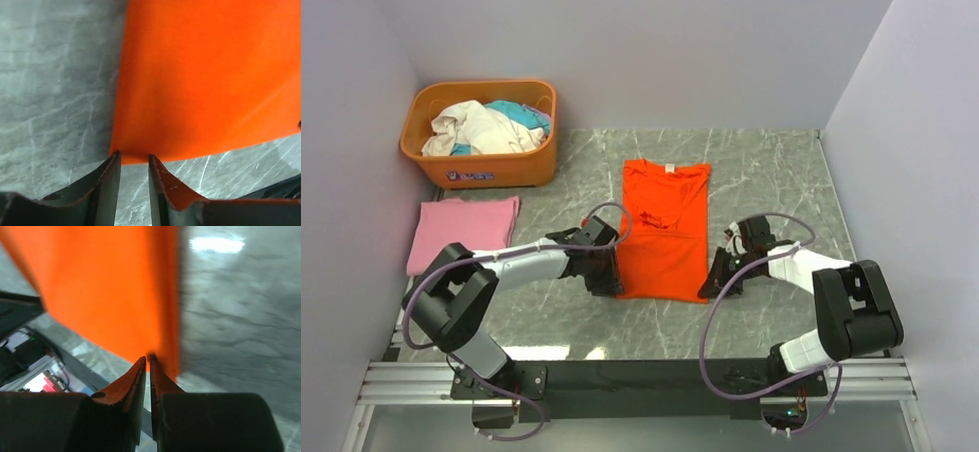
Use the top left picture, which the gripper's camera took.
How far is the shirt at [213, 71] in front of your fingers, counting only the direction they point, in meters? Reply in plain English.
In the gripper's forward direction, the gap from the tips to the shirt at [213, 71] measures 0.036 m.

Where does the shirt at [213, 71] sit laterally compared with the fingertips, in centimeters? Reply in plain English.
The TCP must translate sideways to align with the shirt at [213, 71], by 5.1 cm right.

